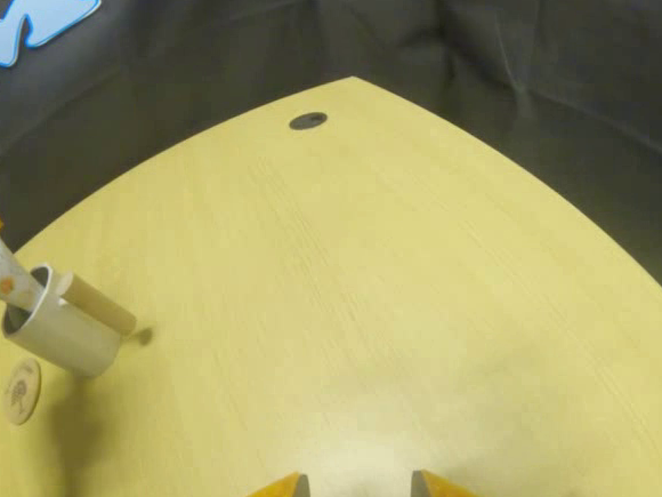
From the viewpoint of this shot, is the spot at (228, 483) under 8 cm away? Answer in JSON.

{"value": false}

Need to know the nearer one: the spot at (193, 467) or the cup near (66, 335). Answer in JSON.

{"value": "spot at (193, 467)"}

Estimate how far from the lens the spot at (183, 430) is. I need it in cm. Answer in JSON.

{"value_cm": 23}

